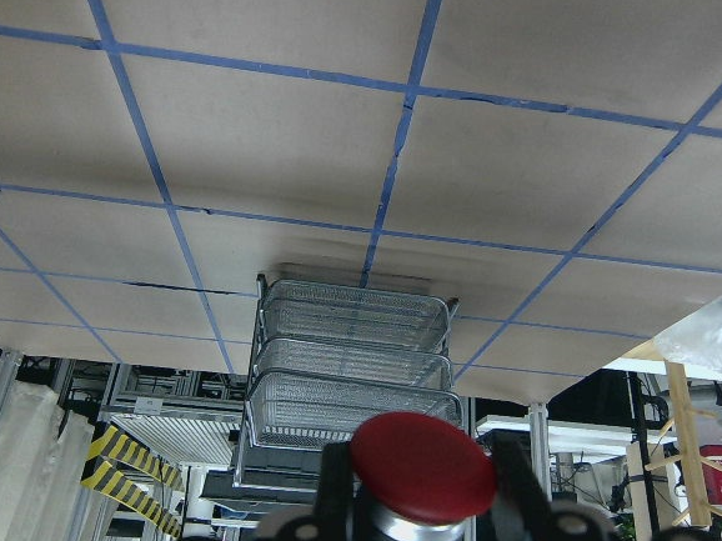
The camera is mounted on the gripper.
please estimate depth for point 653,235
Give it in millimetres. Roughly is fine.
About 644mm

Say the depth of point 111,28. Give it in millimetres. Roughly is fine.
About 441mm

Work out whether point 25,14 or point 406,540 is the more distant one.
Point 25,14

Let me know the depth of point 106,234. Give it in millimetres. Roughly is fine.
About 750mm

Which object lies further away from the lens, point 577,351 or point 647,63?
Point 577,351

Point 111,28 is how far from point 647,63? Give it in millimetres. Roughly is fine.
About 405mm

